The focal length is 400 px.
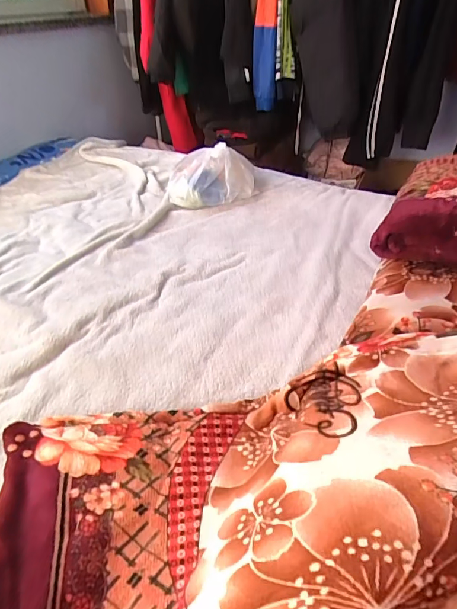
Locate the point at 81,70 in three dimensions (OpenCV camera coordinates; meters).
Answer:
(-0.473, -0.753, 1.274)

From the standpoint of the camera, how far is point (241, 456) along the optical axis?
50.5 centimetres

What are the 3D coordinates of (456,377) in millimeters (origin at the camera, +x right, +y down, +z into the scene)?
(261, 83, 461)

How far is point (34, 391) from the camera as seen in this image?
60.3 centimetres

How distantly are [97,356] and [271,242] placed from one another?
1.519ft

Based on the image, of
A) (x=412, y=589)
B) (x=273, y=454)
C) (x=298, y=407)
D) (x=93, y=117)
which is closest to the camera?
(x=412, y=589)

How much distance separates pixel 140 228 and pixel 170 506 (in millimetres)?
621

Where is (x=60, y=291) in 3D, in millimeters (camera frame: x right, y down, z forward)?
(-322, -25, 769)

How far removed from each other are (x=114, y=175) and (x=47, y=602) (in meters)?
1.001

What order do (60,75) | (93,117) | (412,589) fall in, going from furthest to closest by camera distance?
1. (93,117)
2. (60,75)
3. (412,589)

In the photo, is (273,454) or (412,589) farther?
(273,454)

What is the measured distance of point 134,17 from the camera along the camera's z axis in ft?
3.819

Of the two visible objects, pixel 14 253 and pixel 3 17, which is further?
pixel 3 17

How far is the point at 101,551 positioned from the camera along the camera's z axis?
42.7cm

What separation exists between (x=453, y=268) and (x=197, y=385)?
0.472 metres

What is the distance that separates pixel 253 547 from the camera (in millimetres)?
337

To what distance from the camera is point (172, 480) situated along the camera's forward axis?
0.477m

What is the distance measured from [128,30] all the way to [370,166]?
0.911 metres

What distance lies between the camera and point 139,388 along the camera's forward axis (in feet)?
1.984

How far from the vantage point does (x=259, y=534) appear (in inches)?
13.70

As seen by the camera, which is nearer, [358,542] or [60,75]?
[358,542]

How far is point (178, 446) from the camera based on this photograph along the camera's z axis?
51.4 cm

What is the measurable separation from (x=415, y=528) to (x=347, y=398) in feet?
0.561
